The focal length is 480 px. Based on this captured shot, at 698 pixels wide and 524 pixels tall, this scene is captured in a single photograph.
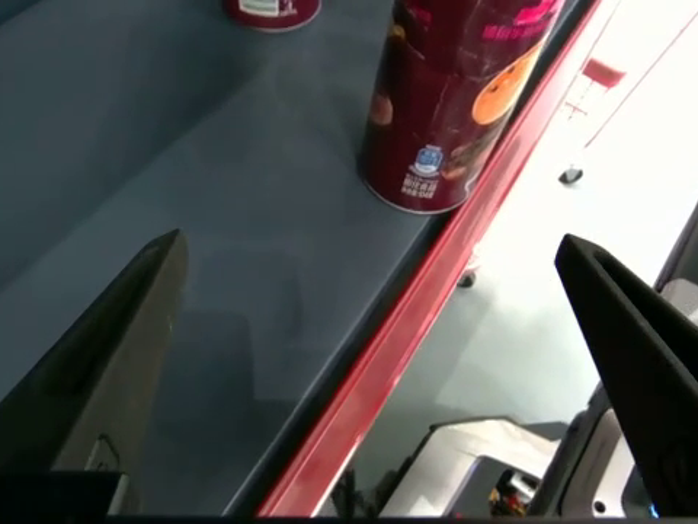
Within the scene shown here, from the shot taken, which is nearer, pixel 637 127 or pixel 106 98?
pixel 106 98

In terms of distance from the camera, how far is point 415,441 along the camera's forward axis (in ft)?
3.64

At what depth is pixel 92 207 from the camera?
0.24 metres

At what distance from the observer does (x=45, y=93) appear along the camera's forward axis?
0.899 feet

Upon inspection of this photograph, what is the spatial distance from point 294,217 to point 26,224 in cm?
13.2

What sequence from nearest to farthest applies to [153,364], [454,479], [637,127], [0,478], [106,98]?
[0,478] → [153,364] → [106,98] → [454,479] → [637,127]

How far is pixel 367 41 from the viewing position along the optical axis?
320 millimetres

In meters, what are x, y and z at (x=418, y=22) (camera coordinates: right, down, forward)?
(0.026, -0.089, 0.179)

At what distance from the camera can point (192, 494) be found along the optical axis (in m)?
0.18

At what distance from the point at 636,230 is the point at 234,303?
5.284 feet

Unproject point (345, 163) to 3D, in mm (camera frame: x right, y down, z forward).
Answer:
(-2, -55, 269)

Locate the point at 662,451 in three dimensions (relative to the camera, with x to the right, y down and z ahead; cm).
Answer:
(5.7, 3.5, 8.7)

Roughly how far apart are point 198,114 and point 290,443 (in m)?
0.19

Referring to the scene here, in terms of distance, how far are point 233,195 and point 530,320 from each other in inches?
48.06

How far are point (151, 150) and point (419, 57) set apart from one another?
0.512 ft

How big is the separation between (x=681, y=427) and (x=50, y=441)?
103 millimetres

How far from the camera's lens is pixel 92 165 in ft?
0.83

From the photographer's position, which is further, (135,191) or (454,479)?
(454,479)

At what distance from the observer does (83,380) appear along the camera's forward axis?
83mm

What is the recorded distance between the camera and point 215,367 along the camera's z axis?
0.21 m

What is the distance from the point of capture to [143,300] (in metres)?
0.10

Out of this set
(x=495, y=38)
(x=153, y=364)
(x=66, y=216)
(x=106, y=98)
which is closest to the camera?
(x=153, y=364)

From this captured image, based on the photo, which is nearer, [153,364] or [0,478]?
[0,478]
